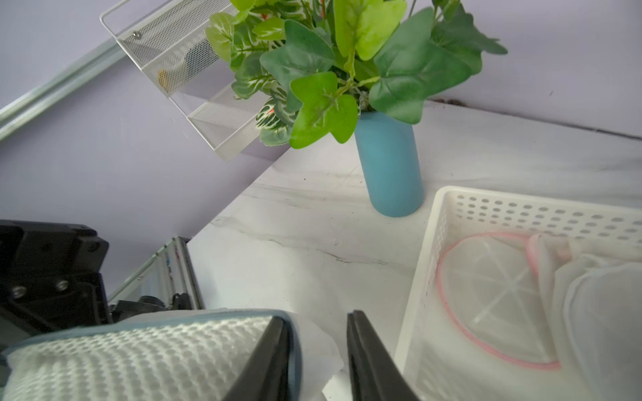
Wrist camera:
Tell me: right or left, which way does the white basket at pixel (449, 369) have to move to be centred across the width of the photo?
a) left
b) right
a
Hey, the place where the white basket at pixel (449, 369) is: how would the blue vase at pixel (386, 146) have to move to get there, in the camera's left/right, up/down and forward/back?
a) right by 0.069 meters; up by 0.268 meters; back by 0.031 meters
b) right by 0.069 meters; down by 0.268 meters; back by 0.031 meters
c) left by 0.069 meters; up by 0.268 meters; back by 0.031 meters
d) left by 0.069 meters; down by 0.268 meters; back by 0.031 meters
b
